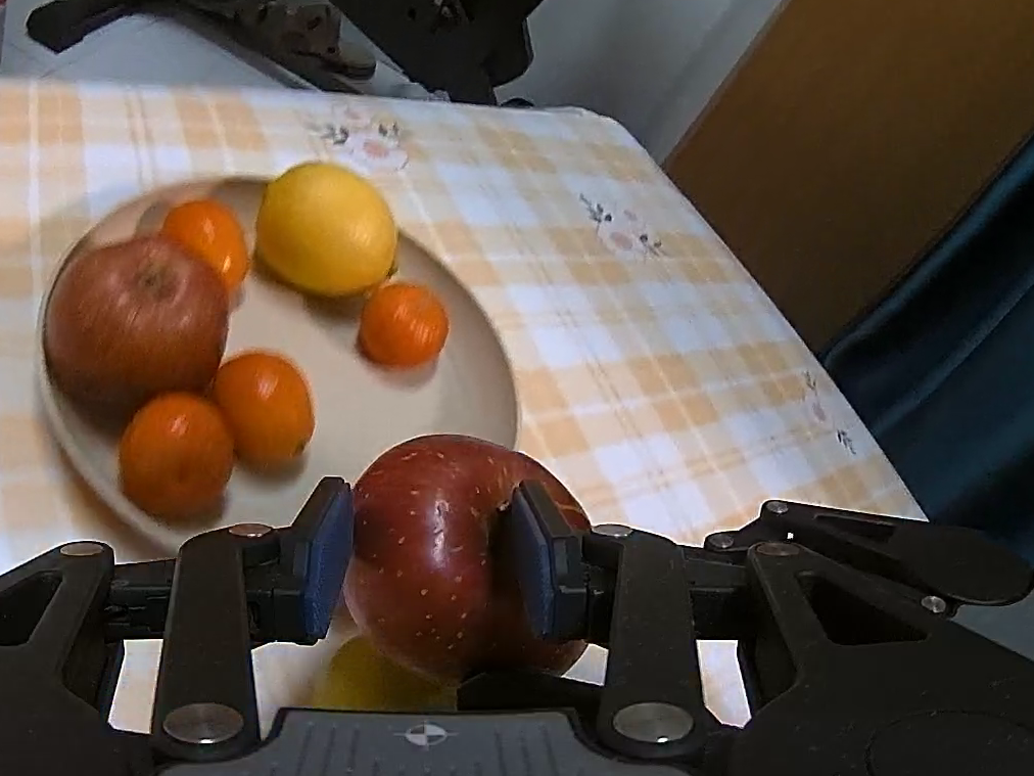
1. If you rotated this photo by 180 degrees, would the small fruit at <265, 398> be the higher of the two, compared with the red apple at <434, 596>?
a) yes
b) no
b)
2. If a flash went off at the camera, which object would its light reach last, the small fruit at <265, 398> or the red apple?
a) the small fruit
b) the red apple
a)
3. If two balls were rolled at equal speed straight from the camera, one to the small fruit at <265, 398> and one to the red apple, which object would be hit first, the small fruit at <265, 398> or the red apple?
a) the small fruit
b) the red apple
b)
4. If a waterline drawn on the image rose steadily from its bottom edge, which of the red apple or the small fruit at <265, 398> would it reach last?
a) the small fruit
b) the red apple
a)
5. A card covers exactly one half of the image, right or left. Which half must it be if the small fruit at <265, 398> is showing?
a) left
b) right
b)
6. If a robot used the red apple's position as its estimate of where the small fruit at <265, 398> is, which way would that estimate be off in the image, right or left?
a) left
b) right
b)
